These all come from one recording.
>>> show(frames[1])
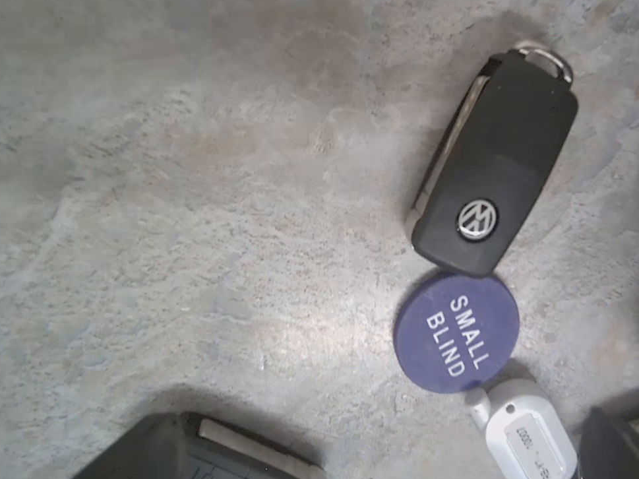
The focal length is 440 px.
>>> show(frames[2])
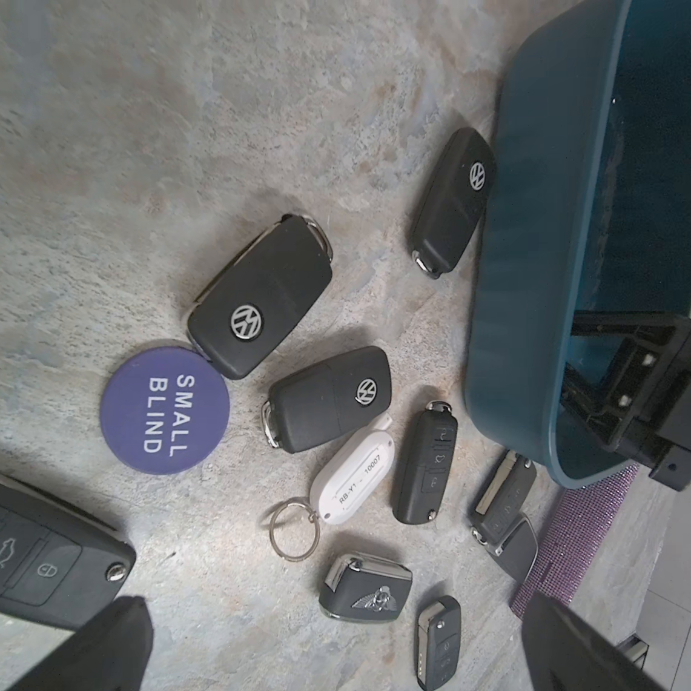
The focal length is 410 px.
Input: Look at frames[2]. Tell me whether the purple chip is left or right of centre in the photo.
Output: Left
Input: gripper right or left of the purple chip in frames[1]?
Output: Left
